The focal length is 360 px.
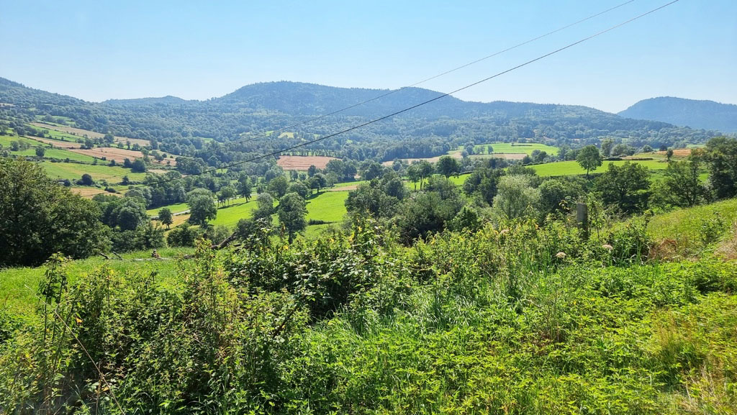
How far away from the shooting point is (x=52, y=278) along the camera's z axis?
4.54 m

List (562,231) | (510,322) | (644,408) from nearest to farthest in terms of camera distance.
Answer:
(644,408) → (510,322) → (562,231)

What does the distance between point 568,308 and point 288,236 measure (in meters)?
6.10

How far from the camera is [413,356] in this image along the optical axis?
410 cm

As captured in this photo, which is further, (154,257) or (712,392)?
(154,257)

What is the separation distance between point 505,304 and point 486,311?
1.78ft

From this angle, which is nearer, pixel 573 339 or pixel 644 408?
pixel 644 408

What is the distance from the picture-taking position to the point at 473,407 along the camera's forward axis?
3.32 m

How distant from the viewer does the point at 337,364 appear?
12.9 feet

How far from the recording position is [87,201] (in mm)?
28656

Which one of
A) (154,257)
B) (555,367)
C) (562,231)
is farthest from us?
(154,257)

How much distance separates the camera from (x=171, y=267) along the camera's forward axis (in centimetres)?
1600

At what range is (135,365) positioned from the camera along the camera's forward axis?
397 cm

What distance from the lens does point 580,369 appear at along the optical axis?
13.0 ft

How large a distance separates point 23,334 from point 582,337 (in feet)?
22.1

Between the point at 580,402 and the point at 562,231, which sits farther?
the point at 562,231

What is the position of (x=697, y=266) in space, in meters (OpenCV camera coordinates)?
(5.31, 0.95, 5.81)

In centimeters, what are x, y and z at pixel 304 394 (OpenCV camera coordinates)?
(-68, 201, 386)

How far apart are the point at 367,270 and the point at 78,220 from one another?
2916 centimetres

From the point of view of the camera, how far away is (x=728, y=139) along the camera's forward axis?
66750 mm

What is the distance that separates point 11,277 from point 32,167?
17.6 metres

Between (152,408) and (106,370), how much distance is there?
1.01 meters

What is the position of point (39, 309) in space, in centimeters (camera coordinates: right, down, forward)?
(-411, 128, 449)
